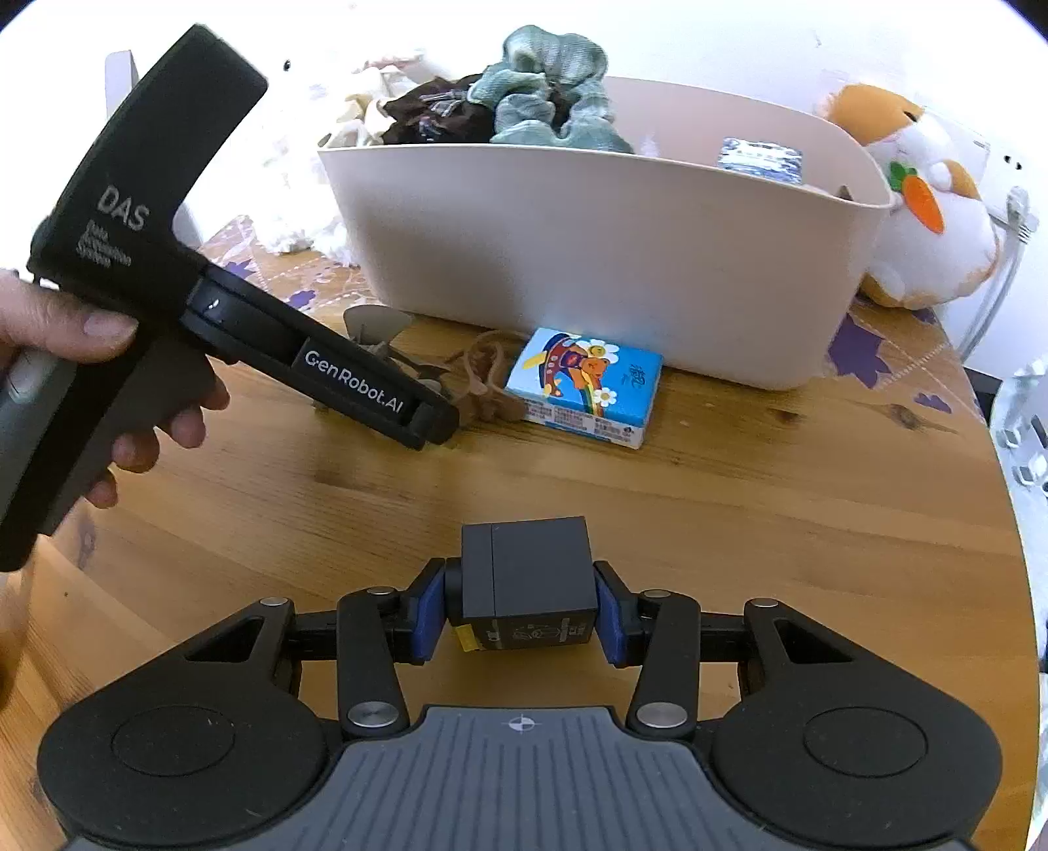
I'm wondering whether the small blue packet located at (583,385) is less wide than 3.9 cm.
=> No.
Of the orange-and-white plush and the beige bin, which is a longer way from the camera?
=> From the camera's viewpoint, the farther of the orange-and-white plush and the beige bin is the orange-and-white plush.
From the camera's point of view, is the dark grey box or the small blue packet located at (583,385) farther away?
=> Of the small blue packet located at (583,385) and the dark grey box, the camera is farther from the small blue packet.
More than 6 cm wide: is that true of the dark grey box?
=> No.
